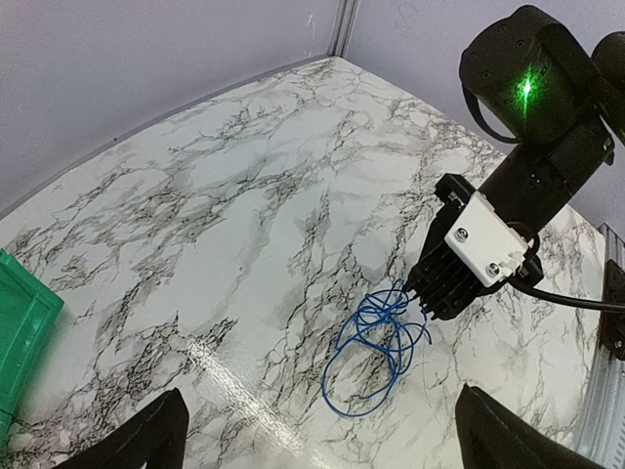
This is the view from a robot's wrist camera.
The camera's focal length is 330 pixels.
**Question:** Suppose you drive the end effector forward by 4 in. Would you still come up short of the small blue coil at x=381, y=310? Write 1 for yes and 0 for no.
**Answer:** 1

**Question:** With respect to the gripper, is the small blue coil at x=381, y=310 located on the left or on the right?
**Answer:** Right.

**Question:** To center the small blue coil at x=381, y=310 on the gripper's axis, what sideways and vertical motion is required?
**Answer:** 2.4 in to the right; 4.3 in down.

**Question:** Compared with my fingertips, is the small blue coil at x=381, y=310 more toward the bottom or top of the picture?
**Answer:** Top.

